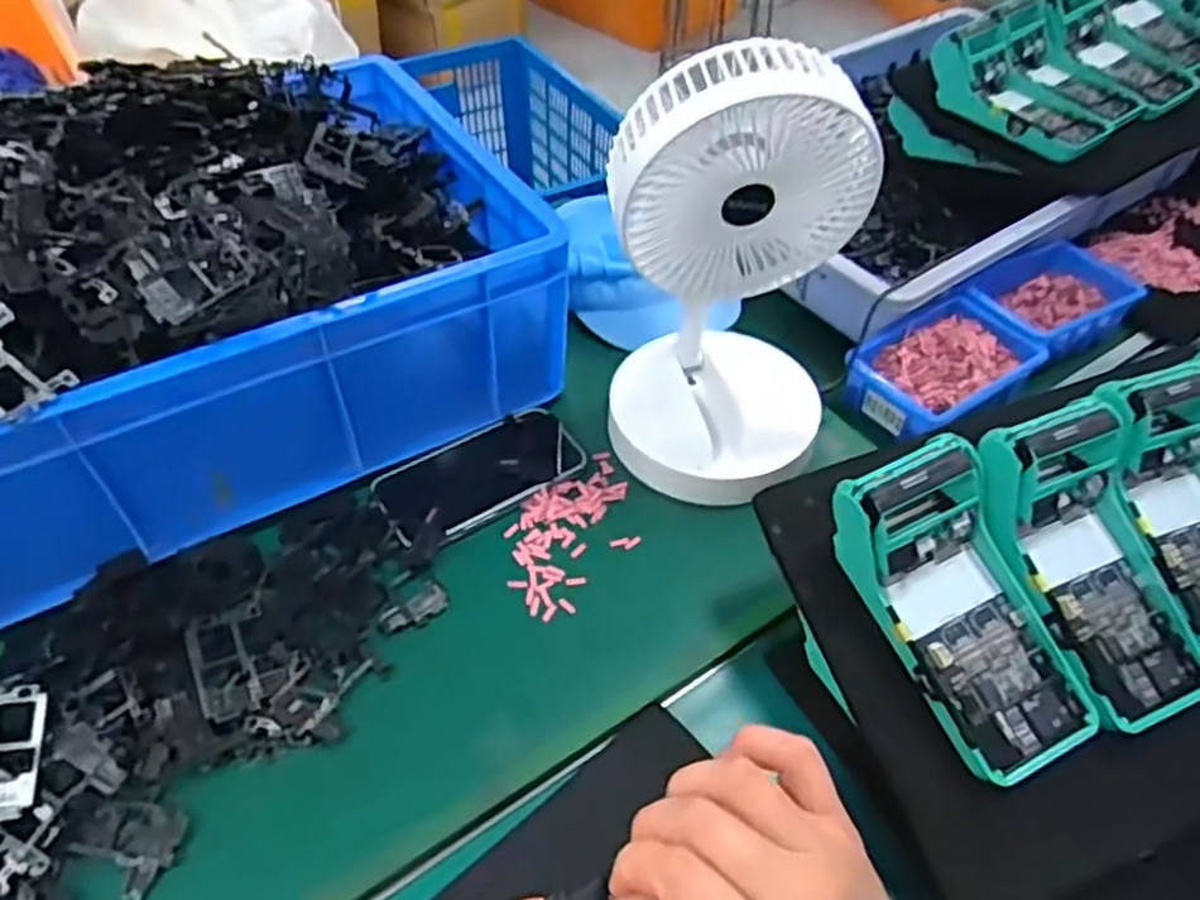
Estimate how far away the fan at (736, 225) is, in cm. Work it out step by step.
Endpoints: (782, 40), (666, 496)
True size ≈ 30.8 cm
Apparent size = sqrt((782 - 666)^2 + (496 - 40)^2) = 471 px
Focal length ≈ 840 px
Depth = focal length * true size / apparent size = 840 * 30.8 / 471 = 54.9 cm
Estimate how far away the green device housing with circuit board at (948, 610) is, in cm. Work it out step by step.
Endpoints: (886, 464), (1032, 774)
True size ≈ 18.5 cm
Apparent size = sqrt((1032 - 886)^2 + (774 - 464)^2) = 343 px
Depth = focal length * true size / apparent size = 840 * 18.5 / 343 = 45.3 cm
